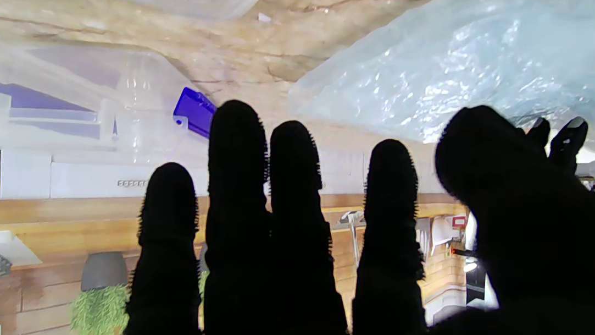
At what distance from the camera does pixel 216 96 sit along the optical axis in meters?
0.30

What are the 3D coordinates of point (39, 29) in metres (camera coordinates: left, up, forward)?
(0.154, 0.082, 0.177)

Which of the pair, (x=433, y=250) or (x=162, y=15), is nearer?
(x=162, y=15)

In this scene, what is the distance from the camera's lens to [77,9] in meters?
0.15

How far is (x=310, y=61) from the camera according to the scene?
0.21 m

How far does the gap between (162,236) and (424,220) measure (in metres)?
1.03

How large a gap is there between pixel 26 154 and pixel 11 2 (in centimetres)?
32.4

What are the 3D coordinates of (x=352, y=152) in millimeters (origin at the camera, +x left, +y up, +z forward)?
(-138, 37, 756)

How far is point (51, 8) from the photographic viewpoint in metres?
0.15

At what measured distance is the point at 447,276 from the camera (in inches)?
41.60

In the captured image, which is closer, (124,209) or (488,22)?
(488,22)

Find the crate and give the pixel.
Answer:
(81, 104)

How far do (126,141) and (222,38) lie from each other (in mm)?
87

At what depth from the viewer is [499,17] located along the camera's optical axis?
150mm

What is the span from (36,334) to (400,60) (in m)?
0.53

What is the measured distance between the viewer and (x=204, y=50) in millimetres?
196

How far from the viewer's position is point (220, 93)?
11.50 inches

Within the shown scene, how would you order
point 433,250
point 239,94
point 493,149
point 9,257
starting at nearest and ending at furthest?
point 493,149
point 239,94
point 9,257
point 433,250
